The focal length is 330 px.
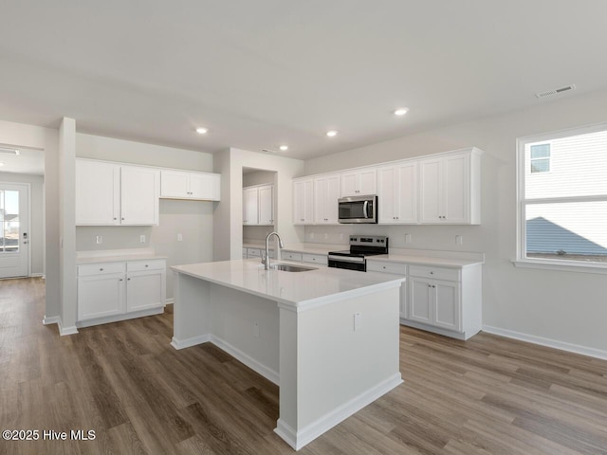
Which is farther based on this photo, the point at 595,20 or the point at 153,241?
the point at 153,241

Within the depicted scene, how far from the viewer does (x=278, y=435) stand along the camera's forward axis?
2051 millimetres

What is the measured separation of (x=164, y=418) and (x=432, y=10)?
317 centimetres

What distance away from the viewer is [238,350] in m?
3.20

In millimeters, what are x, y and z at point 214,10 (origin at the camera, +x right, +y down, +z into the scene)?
(-543, -1327, 1997)

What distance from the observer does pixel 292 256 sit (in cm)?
580

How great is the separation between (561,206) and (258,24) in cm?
356

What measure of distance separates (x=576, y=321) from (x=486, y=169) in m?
1.89

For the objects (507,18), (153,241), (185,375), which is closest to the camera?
(507,18)

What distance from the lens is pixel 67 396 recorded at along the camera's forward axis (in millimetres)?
2514

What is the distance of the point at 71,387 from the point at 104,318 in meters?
1.89

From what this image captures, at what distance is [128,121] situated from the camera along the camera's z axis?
13.3 ft

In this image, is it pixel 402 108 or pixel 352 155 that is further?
pixel 352 155

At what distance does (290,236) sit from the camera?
6.34 metres

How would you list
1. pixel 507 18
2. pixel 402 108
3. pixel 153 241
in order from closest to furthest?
pixel 507 18, pixel 402 108, pixel 153 241

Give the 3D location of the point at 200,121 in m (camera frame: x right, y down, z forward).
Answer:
(-1.29, -1.33, 4.09)

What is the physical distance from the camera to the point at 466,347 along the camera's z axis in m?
3.51

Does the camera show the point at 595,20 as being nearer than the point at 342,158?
Yes

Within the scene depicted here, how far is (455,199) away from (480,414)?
2438 millimetres

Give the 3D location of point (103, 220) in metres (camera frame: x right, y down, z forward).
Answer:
(-2.72, -0.10, 4.44)

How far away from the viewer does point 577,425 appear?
2.17 meters

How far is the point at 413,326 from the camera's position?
13.8 ft

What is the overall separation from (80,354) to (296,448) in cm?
262
